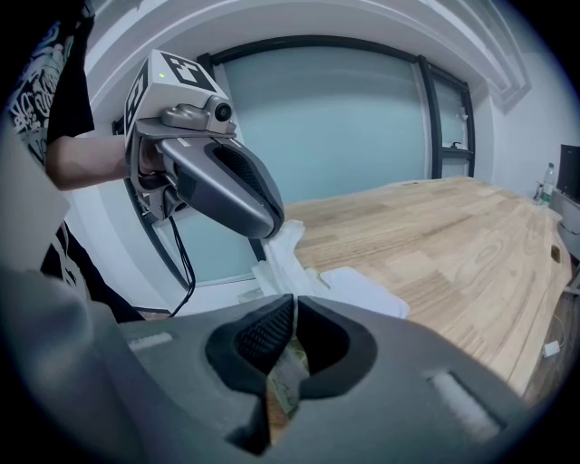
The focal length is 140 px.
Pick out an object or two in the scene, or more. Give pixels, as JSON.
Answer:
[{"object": "pack", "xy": [362, 287]}]

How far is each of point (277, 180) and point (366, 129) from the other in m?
0.749

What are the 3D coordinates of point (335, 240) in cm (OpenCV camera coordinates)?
(9.5, 2.8, 29.9)

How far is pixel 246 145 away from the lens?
31.38 inches

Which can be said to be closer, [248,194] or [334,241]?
[248,194]

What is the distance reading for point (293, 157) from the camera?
0.854 m

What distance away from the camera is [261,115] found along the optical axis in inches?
28.30

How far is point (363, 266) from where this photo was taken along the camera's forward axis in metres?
0.211

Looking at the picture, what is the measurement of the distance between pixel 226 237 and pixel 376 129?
139.3 cm

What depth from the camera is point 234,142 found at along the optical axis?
0.415 ft

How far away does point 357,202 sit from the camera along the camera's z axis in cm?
47.4

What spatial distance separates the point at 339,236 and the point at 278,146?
2.548 feet

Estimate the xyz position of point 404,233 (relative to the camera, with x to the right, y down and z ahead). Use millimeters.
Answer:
(248, 11, 257)

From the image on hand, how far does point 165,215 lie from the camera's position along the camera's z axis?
116mm

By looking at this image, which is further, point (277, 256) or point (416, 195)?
point (416, 195)

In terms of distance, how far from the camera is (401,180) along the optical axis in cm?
97.0

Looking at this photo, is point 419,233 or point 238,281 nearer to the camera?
point 419,233
